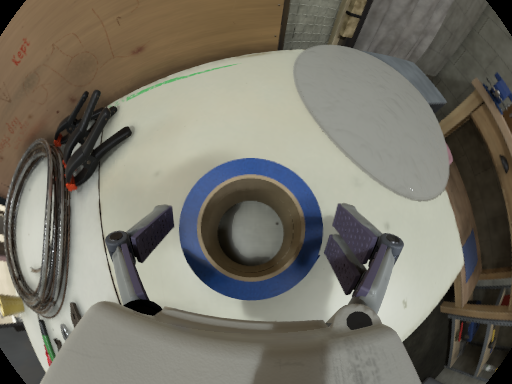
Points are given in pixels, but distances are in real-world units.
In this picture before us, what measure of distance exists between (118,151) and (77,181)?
96 mm

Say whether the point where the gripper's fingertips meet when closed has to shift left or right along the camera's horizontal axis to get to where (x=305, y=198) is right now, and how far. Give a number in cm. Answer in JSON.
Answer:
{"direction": "right", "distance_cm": 4.2}

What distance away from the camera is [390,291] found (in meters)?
0.18

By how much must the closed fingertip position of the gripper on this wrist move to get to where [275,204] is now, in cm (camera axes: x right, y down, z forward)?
(2.3, -1.1, 5.8)

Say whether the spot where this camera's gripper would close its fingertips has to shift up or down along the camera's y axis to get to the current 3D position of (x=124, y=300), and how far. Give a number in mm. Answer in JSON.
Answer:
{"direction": "down", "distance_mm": 18}

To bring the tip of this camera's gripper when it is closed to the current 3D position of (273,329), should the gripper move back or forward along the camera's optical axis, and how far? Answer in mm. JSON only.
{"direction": "back", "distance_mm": 94}

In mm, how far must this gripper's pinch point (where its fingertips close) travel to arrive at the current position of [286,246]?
58

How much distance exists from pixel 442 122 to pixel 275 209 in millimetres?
1196

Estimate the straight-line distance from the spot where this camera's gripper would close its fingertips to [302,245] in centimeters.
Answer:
4.1

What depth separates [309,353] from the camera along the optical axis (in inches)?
0.97

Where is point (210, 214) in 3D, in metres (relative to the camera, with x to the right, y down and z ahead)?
(-0.040, 0.020, 0.155)

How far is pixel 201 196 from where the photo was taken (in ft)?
0.45

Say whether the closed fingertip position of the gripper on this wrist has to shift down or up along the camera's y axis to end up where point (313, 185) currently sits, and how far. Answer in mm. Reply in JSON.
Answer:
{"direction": "up", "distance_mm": 32}

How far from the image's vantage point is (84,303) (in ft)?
0.50

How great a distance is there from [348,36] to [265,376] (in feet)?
1.97

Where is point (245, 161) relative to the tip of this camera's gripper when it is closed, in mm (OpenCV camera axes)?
(-6, -49, 18)

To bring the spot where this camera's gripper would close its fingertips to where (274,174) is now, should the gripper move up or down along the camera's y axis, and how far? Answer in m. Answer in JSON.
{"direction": "up", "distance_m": 0.038}

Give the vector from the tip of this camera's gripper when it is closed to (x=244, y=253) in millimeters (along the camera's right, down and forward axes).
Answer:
(-10, 45, 66)

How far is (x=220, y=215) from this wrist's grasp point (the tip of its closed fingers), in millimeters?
76

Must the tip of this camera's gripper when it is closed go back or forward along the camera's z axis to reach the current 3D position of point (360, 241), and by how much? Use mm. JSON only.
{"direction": "back", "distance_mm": 41}
